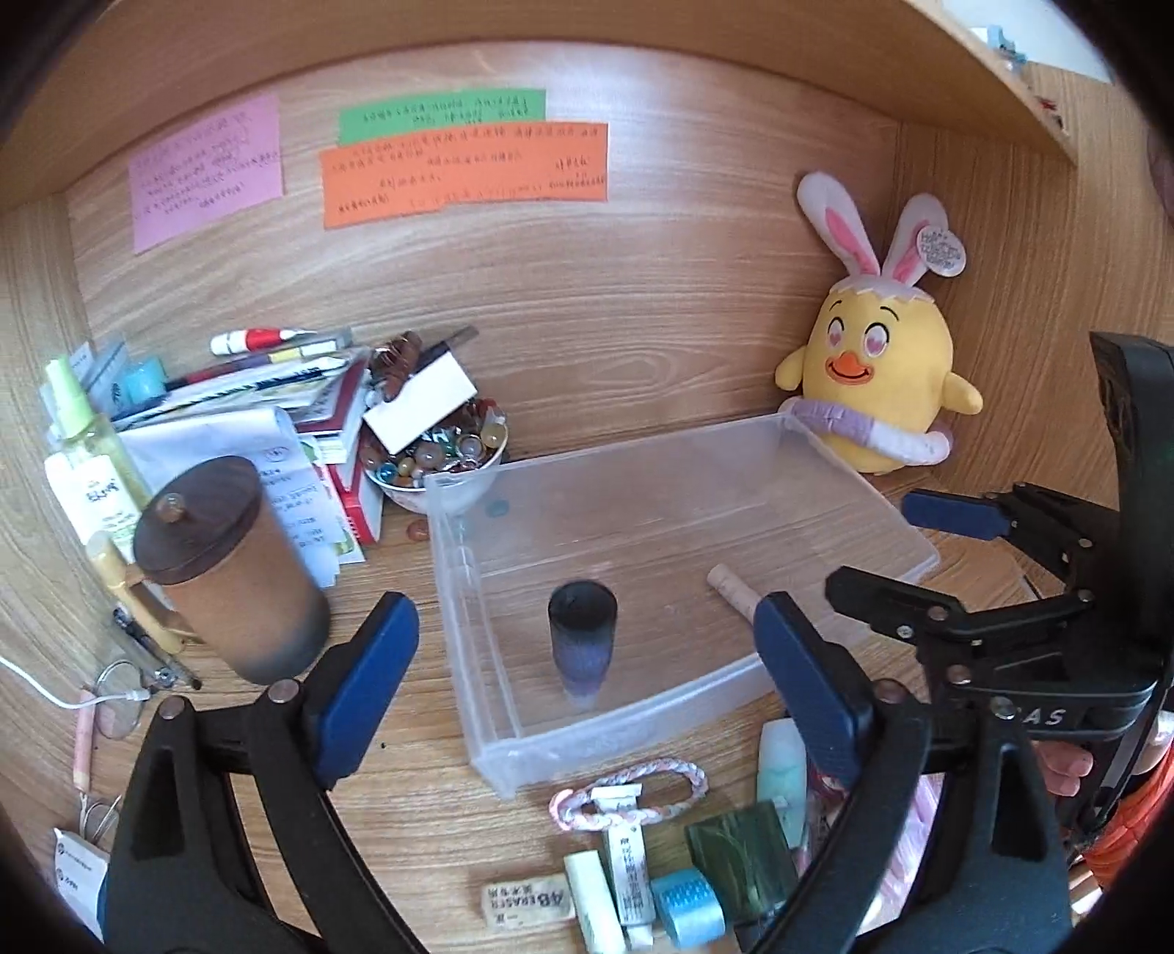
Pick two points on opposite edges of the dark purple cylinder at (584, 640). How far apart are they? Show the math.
Actual span ≈ 2.3 cm
Opposite edges: (551, 640), (614, 640)
Span in the image = 614 − 551 = 63 px
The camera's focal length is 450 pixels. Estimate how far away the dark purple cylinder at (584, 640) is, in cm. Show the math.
Distance from the camera = focal length × actual span ÷ span in the image = 450 × 2.3 ÷ 63 = 16.4 cm
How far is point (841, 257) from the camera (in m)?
0.348
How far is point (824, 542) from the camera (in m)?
0.294
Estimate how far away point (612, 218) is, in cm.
30.8
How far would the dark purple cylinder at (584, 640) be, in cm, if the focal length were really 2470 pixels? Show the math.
Distance from the camera = focal length × actual span ÷ span in the image = 2470 × 2.3 ÷ 63 = 90.2 cm
